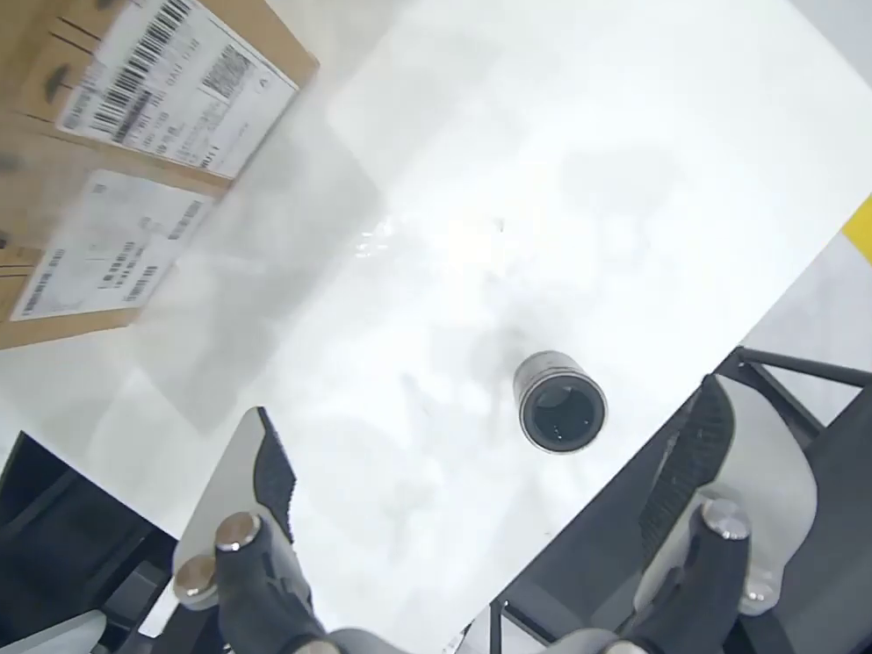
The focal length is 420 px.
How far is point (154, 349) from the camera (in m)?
0.309
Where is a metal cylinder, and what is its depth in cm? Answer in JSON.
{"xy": [561, 404], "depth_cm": 24.7}
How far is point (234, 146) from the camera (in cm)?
25.0
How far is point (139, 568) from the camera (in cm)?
66.0
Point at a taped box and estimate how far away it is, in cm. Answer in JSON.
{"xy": [116, 82], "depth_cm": 15.9}
